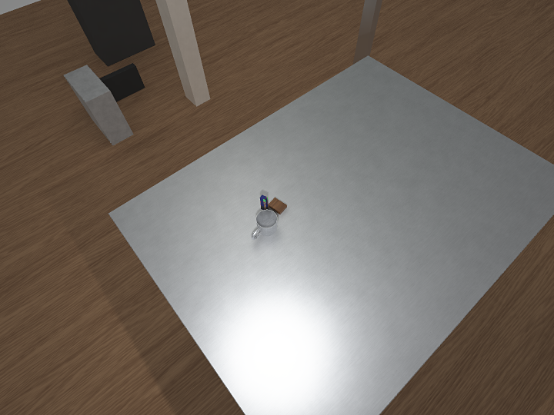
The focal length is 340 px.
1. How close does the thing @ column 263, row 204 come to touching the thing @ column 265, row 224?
3.1cm
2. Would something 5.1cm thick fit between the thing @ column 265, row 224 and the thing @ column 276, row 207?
no
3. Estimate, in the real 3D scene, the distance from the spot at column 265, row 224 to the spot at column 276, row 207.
7.6cm
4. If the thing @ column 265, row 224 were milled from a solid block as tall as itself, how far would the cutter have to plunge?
6.0cm
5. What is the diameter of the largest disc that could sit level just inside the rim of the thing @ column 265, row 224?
7.0cm
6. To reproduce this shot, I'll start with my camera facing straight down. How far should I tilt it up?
32°
